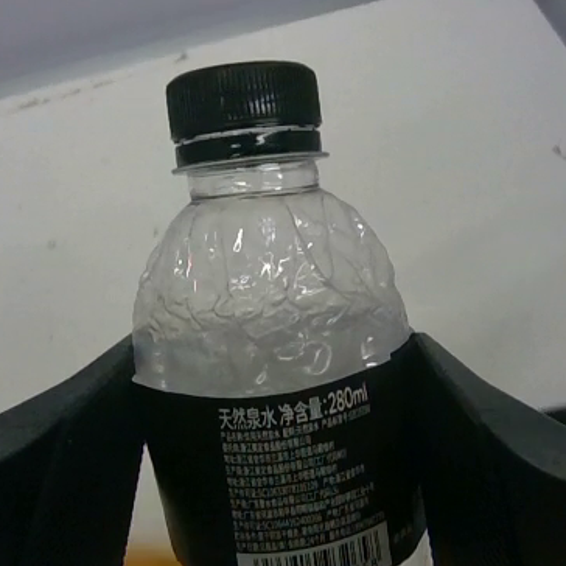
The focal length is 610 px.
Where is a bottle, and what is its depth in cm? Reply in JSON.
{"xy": [268, 303], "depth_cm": 11.0}
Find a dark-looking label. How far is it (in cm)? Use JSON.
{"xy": [289, 490], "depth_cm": 10.7}
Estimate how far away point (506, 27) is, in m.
0.733
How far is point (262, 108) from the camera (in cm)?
11.6
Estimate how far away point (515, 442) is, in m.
0.081
